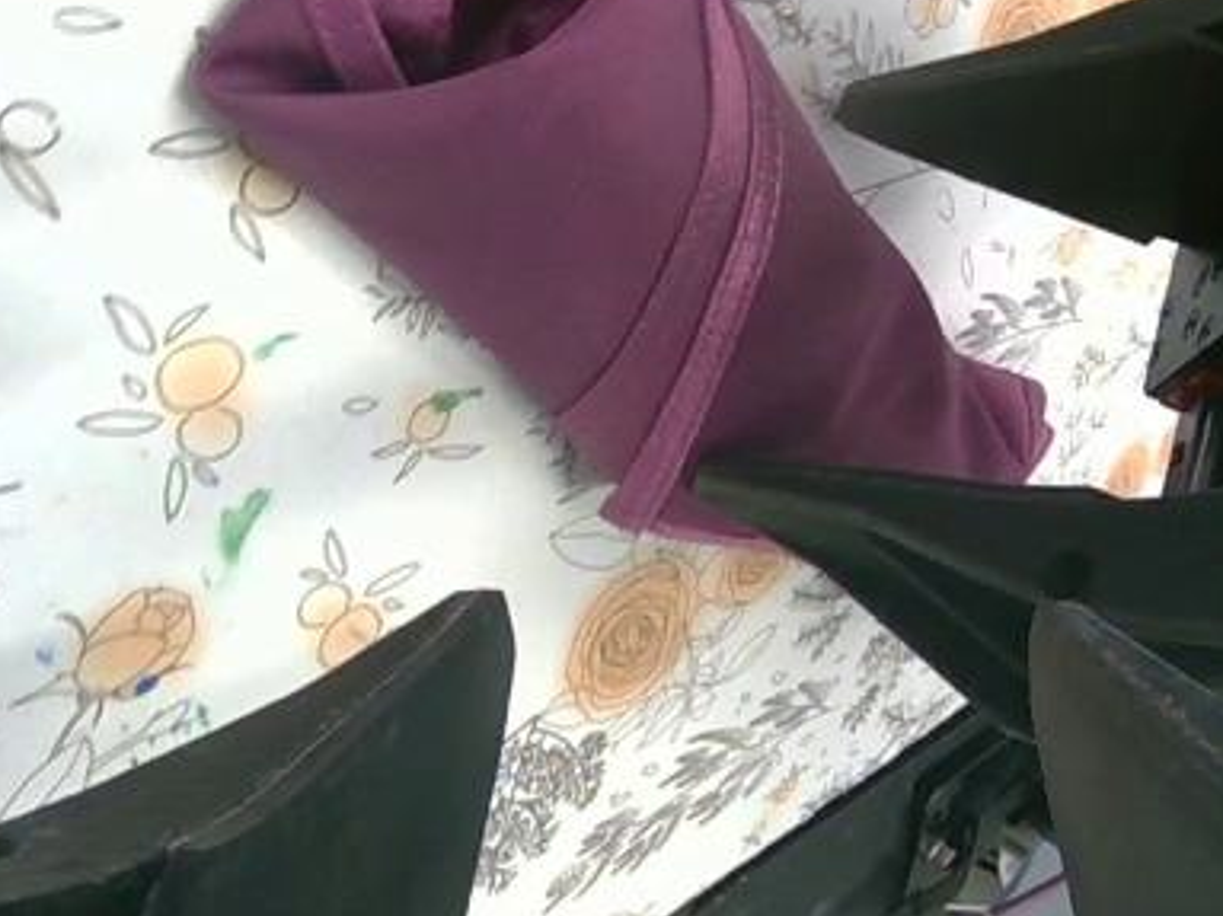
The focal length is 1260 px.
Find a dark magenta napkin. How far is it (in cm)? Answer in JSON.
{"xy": [493, 55], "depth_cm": 17.8}
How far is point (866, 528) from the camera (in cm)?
20.7
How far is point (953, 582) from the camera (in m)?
0.213
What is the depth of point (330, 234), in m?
0.188
